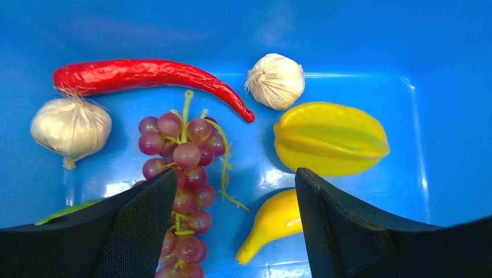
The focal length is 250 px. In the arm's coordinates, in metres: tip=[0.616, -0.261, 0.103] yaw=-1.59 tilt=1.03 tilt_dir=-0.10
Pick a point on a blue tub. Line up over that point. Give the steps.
Blue tub: at (393, 56)
Spot straight below the gripper: (227, 175)
Offset right in the image: about 0.150 m
Offset up in the image: about 0.110 m
Image right, in the arm's axes = (cos(yaw), sin(yaw)) = (cos(-1.59), sin(-1.59)) = (-0.019, -1.000)
Image up, in the arm's axes = (-sin(yaw), cos(yaw)) = (1.000, -0.019)
Move = offset right * image right + offset up * image up = 0.150 * (-0.019, -1.000) + 0.110 * (1.000, -0.019) = (0.107, -0.152) m
New position = tip + move = (0.616, -0.261) + (0.107, -0.152) = (0.723, -0.413) m
Length of the move = sqrt(0.107^2 + (-0.152)^2) = 0.186 m
Already lined up (within 0.02 m)? 0.186 >= 0.02, so no
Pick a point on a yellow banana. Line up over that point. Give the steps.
Yellow banana: at (277, 224)
Spot straight below the gripper: (227, 175)
Offset right in the image: about 0.037 m
Offset up in the image: about -0.037 m
Image right, in the arm's axes = (cos(yaw), sin(yaw)) = (cos(-1.59), sin(-1.59)) = (-0.019, -1.000)
Image up, in the arm's axes = (-sin(yaw), cos(yaw)) = (1.000, -0.019)
Move = offset right * image right + offset up * image up = 0.037 * (-0.019, -1.000) + (-0.037) * (1.000, -0.019) = (-0.038, -0.036) m
New position = tip + move = (0.616, -0.261) + (-0.038, -0.036) = (0.578, -0.297) m
Length of the move = sqrt((-0.038)^2 + (-0.036)^2) = 0.052 m
Already lined up (within 0.02 m)? 0.052 >= 0.02, so no
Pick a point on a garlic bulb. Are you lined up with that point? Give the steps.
Garlic bulb: at (274, 84)
Spot straight below the gripper: (227, 175)
Offset right in the image: about 0.033 m
Offset up in the image: about 0.071 m
Image right, in the arm's axes = (cos(yaw), sin(yaw)) = (cos(-1.59), sin(-1.59)) = (-0.019, -1.000)
Image up, in the arm's axes = (-sin(yaw), cos(yaw)) = (1.000, -0.019)
Move = offset right * image right + offset up * image up = 0.033 * (-0.019, -1.000) + 0.071 * (1.000, -0.019) = (0.070, -0.034) m
New position = tip + move = (0.616, -0.261) + (0.070, -0.034) = (0.686, -0.295) m
Length of the move = sqrt(0.070^2 + (-0.034)^2) = 0.078 m
Lined up (within 0.02 m)? 0.078 >= 0.02, so no
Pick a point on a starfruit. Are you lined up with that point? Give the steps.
Starfruit: at (330, 137)
Spot straight below the gripper: (227, 175)
Offset right in the image: about 0.073 m
Offset up in the image: about 0.028 m
Image right, in the arm's axes = (cos(yaw), sin(yaw)) = (cos(-1.59), sin(-1.59)) = (-0.019, -1.000)
Image up, in the arm's axes = (-sin(yaw), cos(yaw)) = (1.000, -0.019)
Move = offset right * image right + offset up * image up = 0.073 * (-0.019, -1.000) + 0.028 * (1.000, -0.019) = (0.027, -0.074) m
New position = tip + move = (0.616, -0.261) + (0.027, -0.074) = (0.643, -0.335) m
Length of the move = sqrt(0.027^2 + (-0.074)^2) = 0.079 m
Lined up (within 0.02 m)? 0.079 >= 0.02, so no
